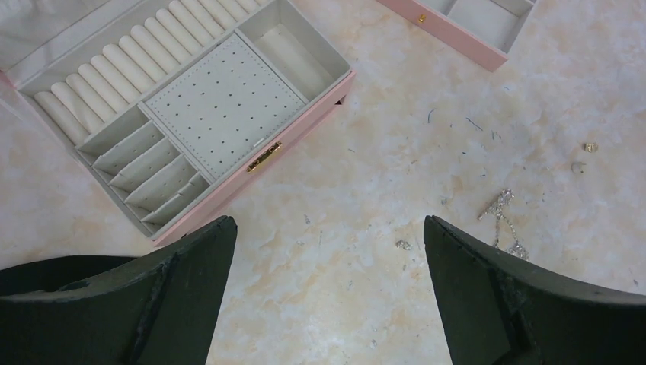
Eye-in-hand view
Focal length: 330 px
> please estimate depth for the pink hinged box at x=213, y=106
Options: 28.4cm | 16.7cm | 48.5cm
28.4cm
> how much to nudge the hand left or right for the pink hinged box at x=213, y=106
Options: right 10.0cm | left 10.0cm
left 10.0cm
